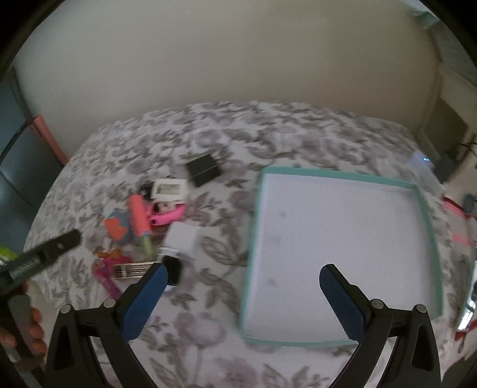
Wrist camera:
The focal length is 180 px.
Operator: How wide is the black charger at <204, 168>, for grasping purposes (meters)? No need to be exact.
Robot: 0.05 m
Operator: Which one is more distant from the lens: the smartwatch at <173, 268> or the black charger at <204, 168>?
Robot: the black charger
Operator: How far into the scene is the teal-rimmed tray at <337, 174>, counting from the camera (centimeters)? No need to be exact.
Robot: 25 cm
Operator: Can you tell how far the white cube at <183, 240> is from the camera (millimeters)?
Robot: 225 mm
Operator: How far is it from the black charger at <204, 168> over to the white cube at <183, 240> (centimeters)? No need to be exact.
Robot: 12 cm
